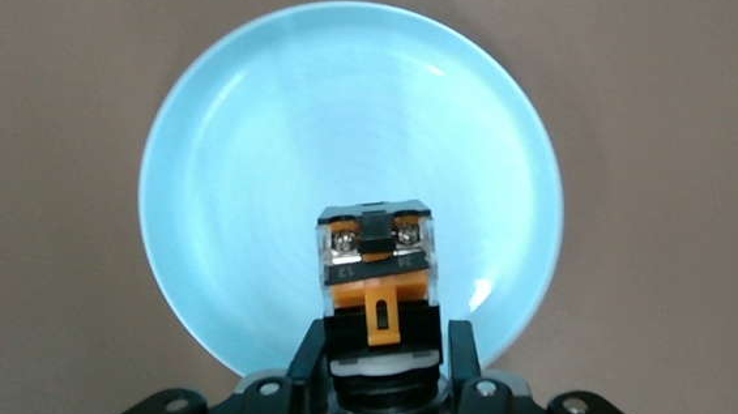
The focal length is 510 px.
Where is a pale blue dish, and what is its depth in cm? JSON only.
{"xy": [327, 103], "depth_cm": 23.1}
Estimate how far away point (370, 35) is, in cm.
22.2
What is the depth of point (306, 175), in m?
0.237
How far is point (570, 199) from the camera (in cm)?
24.4
